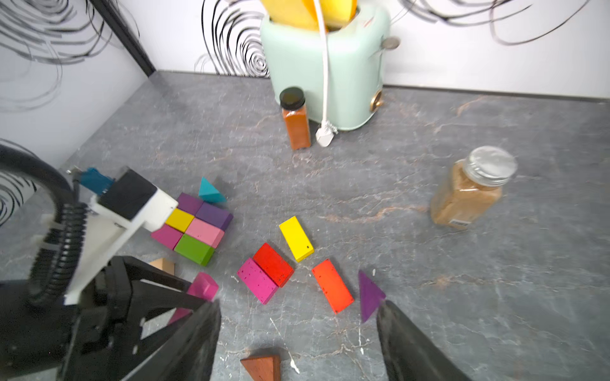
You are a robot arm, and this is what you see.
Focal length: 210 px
### Left/right offset of the pink brick at (168, 236) with respect to the end effector?
Left 22.7 cm.

### lateral delta fingertips to the yellow brick at (301, 248)
Right 0.3 cm.

### Where's the small pink block at (263, 287) relative to the claw, left or right?
Left.

### Find the distance between the pink brick at (168, 236) and the camera.
36.8 cm.

